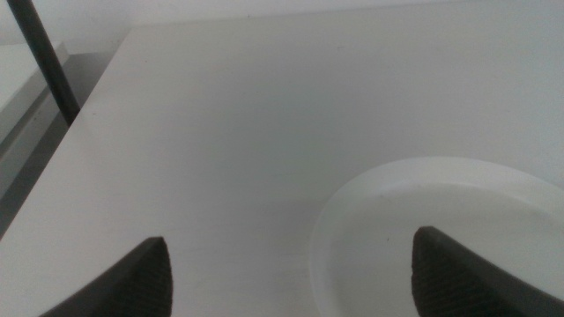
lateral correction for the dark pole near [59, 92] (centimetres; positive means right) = -22.3
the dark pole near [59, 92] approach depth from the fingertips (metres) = 0.294
